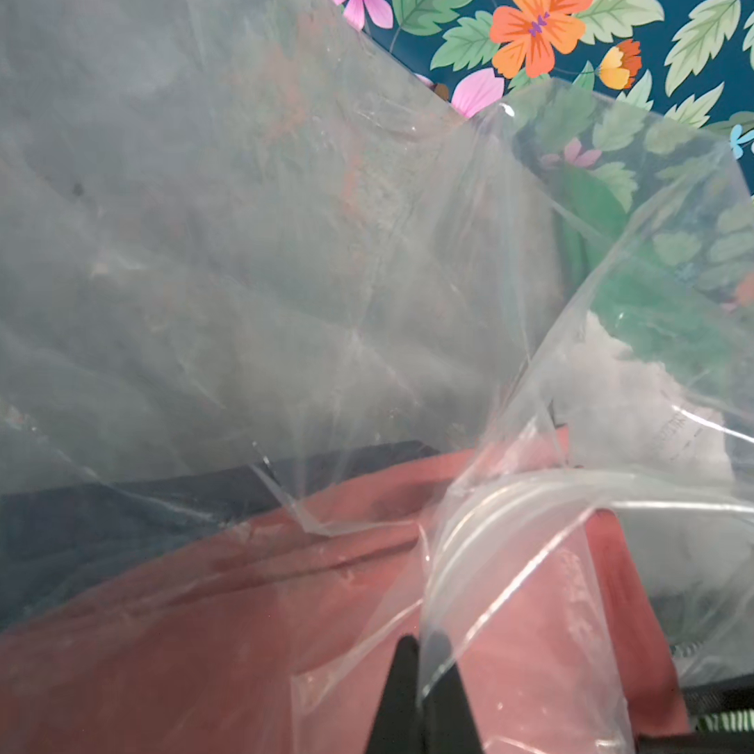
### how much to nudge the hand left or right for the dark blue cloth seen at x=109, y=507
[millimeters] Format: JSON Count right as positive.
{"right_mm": -107}

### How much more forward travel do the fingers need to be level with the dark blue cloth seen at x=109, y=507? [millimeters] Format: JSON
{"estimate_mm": 58}

